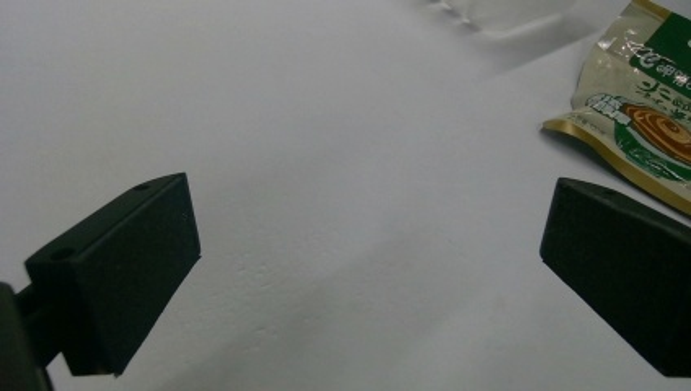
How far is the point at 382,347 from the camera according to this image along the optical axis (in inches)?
5.49

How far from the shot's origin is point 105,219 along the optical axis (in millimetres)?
68

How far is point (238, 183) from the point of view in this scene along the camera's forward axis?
175 millimetres

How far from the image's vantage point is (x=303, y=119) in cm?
20.8

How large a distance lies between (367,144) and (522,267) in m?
0.103

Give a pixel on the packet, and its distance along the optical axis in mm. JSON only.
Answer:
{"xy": [644, 106], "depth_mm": 236}

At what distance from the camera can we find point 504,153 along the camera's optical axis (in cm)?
21.4

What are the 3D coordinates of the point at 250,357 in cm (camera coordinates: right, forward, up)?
(-3.5, 13.1, -6.0)

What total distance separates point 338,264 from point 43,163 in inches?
5.83

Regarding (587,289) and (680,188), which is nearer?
(587,289)

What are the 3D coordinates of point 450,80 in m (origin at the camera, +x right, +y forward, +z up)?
(0.075, 0.252, 0.082)

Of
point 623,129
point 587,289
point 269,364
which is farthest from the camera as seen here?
point 623,129

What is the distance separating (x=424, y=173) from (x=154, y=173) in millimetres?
139

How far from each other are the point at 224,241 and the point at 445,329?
0.102m

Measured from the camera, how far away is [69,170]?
0.546 feet

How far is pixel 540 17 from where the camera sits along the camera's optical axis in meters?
0.318

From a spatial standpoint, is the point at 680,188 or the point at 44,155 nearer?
the point at 44,155

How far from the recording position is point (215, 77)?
0.717ft
